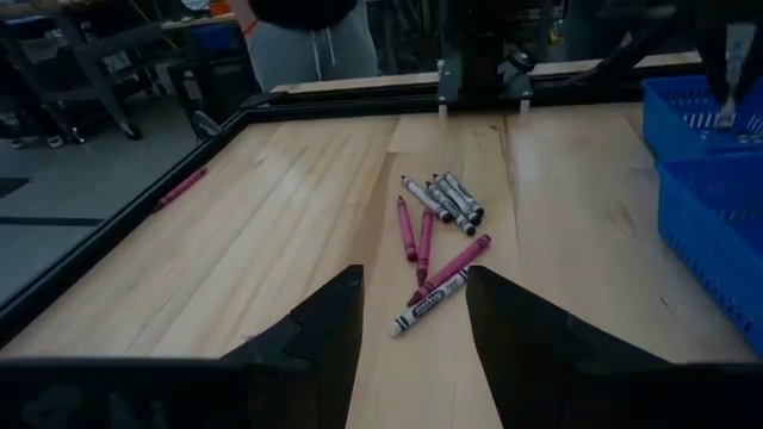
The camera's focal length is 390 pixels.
Project the fingertip-to-unsorted crayons at x=425, y=240 vector onto the approach axis: how long is it?
198 millimetres

Say whether the unsorted crayons at x=425, y=240 is left of the gripper. Answer yes or no.
no

